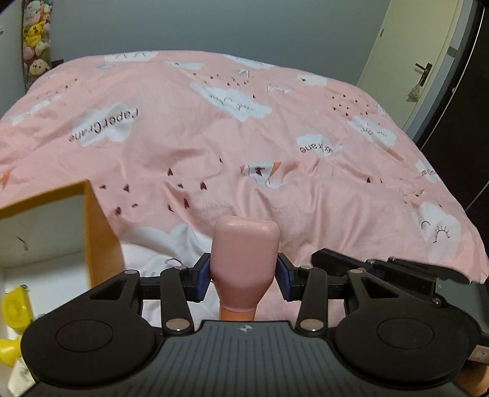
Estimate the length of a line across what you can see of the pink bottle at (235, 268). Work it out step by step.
Physical size ≈ 3.6 cm
Endpoints: (210, 265), (274, 274)
Size in pixels = √((274 − 210)² + (274 − 265)²) = 65 px
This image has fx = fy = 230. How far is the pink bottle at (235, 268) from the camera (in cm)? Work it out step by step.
Distance = focal length × physical size / size in pixels = 230 × 3.6 / 65 = 12.7 cm
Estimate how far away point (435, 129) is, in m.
1.369
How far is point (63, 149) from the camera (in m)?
0.334
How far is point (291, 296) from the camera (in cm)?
10.1
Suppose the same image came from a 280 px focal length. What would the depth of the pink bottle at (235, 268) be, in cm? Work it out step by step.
Distance = focal length × physical size / size in pixels = 280 × 3.6 / 65 = 15.5 cm
